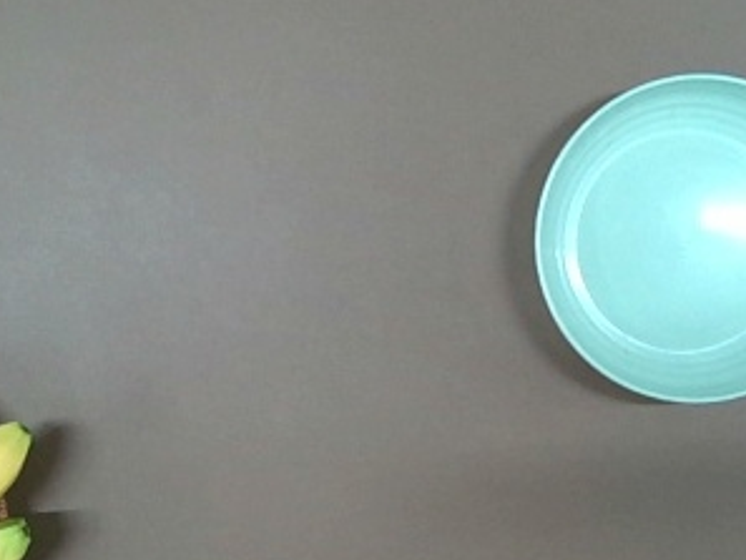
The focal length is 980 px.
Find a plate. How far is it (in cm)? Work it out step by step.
Position in the image: (697, 234)
Endpoints: (699, 74), (699, 403)
Span in the image = 403 - 74 = 329 px
Real span ≈ 19.9 cm
Depth = focal length · real span / span in the image = 980 · 19.9 / 329 = 59.3 cm
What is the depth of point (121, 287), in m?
0.62
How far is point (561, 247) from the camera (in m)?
0.60
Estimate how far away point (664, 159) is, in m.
0.60
